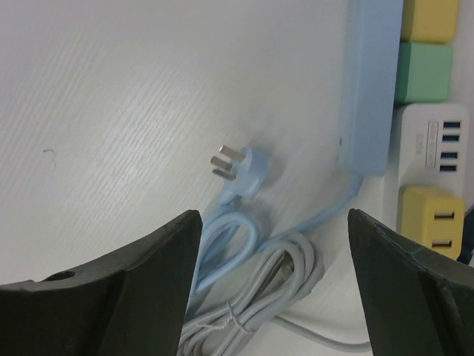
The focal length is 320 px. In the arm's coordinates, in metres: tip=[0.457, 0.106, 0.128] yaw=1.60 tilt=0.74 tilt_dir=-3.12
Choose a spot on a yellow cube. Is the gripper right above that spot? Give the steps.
Yellow cube: pixel (429, 18)
Spot straight below the gripper: (273, 179)
Error right in the picture ≈ 0.106 m
Error up in the picture ≈ 0.115 m
Picture right, in the arm's axes = (cos(yaw), sin(yaw)) = (cos(1.60), sin(1.60)) = (-0.029, 1.000)
Picture up, in the arm's axes = (-sin(yaw), cos(yaw)) = (-1.000, -0.029)
Move = error right × picture right + error up × picture up = 0.106 × (-0.029, 1.000) + 0.115 × (-1.000, -0.029) = (-0.118, 0.103) m
New position = tip + move = (0.457, 0.106) + (-0.118, 0.103) = (0.339, 0.209) m
Distance to move = √((-0.118)² + 0.103²) = 0.157 m
Lined up (within 0.02 m)? 0.157 ≥ 0.02, so no
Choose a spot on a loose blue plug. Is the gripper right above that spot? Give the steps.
Loose blue plug: pixel (241, 165)
Spot straight below the gripper: (273, 179)
Error right in the picture ≈ -0.024 m
Error up in the picture ≈ 0.014 m
Picture right, in the arm's axes = (cos(yaw), sin(yaw)) = (cos(1.60), sin(1.60)) = (-0.029, 1.000)
Picture up, in the arm's axes = (-sin(yaw), cos(yaw)) = (-1.000, -0.029)
Move = error right × picture right + error up × picture up = -0.024 × (-0.029, 1.000) + 0.014 × (-1.000, -0.029) = (-0.013, -0.024) m
New position = tip + move = (0.457, 0.106) + (-0.013, -0.024) = (0.444, 0.082) m
Distance to move = √((-0.013)² + (-0.024)²) = 0.027 m
Lined up (within 0.02 m)? 0.027 ≥ 0.02, so no
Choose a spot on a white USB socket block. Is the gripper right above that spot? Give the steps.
White USB socket block: pixel (432, 141)
Spot straight below the gripper: (273, 179)
Error right in the picture ≈ 0.114 m
Error up in the picture ≈ 0.032 m
Picture right, in the arm's axes = (cos(yaw), sin(yaw)) = (cos(1.60), sin(1.60)) = (-0.029, 1.000)
Picture up, in the arm's axes = (-sin(yaw), cos(yaw)) = (-1.000, -0.029)
Move = error right × picture right + error up × picture up = 0.114 × (-0.029, 1.000) + 0.032 × (-1.000, -0.029) = (-0.035, 0.113) m
New position = tip + move = (0.457, 0.106) + (-0.035, 0.113) = (0.422, 0.219) m
Distance to move = √((-0.035)² + 0.113²) = 0.118 m
Lined up (within 0.02 m)? 0.118 ≥ 0.02, so no
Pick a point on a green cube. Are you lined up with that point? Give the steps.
Green cube: pixel (423, 72)
Spot straight below the gripper: (273, 179)
Error right in the picture ≈ 0.105 m
Error up in the picture ≈ 0.080 m
Picture right, in the arm's axes = (cos(yaw), sin(yaw)) = (cos(1.60), sin(1.60)) = (-0.029, 1.000)
Picture up, in the arm's axes = (-sin(yaw), cos(yaw)) = (-1.000, -0.029)
Move = error right × picture right + error up × picture up = 0.105 × (-0.029, 1.000) + 0.080 × (-1.000, -0.029) = (-0.083, 0.103) m
New position = tip + move = (0.457, 0.106) + (-0.083, 0.103) = (0.374, 0.209) m
Distance to move = √((-0.083)² + 0.103²) = 0.132 m
Lined up (within 0.02 m)? 0.132 ≥ 0.02, so no
